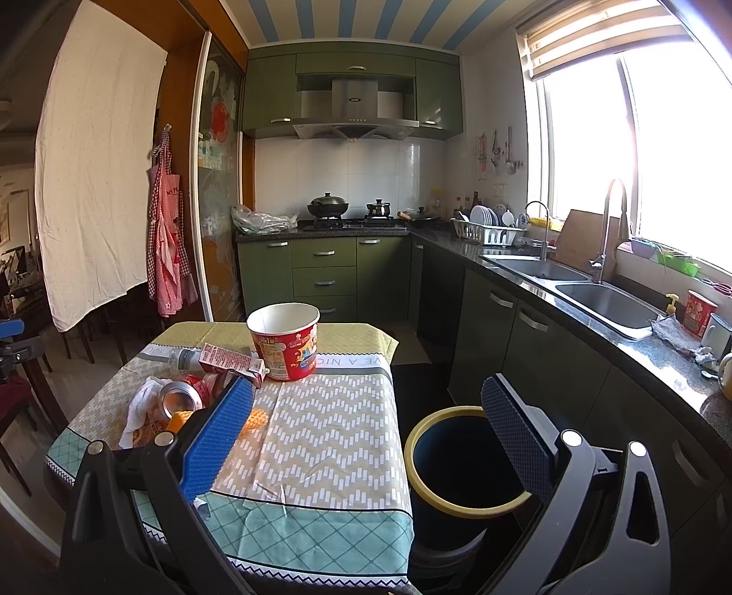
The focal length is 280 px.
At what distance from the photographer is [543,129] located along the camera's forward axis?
121.8 cm

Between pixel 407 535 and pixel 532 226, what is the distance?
1.603 m

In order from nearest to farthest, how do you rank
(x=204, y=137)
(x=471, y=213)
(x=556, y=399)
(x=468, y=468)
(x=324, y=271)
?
(x=468, y=468) → (x=556, y=399) → (x=204, y=137) → (x=471, y=213) → (x=324, y=271)

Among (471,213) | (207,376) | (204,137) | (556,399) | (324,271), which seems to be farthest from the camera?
(324,271)

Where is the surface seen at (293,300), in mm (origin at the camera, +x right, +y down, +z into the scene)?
(-519, -14, 2091)

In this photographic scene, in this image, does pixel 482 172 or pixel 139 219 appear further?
pixel 482 172

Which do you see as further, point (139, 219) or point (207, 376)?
point (139, 219)

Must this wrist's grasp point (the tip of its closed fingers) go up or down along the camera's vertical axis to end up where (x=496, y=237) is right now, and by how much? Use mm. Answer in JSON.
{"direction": "up", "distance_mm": 396}

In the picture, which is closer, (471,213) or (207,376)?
(207,376)

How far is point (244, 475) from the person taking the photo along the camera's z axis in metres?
0.283

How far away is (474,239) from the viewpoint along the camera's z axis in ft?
4.970

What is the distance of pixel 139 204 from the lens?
108.1 cm

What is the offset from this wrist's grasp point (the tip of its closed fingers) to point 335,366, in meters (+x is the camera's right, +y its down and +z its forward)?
(-0.054, 0.087, 0.400)

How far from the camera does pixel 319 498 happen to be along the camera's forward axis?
0.265 meters

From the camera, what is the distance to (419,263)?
183.2cm

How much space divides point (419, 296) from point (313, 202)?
3.515 ft

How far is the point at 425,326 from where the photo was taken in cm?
177.9

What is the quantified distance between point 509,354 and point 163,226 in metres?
1.698

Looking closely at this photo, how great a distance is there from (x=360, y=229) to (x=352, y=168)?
720 mm

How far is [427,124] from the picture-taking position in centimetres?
184.4

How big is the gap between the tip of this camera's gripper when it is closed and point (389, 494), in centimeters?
23.5

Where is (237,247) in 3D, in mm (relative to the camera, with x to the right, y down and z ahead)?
(-951, -418, 1973)

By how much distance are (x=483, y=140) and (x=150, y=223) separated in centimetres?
225.8

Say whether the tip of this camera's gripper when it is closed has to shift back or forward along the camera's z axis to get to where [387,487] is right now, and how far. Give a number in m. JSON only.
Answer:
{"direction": "forward", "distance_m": 0.152}

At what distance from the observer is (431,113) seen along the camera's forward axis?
1.823 meters

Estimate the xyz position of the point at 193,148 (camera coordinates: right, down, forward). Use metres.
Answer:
(-0.881, -0.802, 1.114)

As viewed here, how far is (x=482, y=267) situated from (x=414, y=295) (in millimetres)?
1026
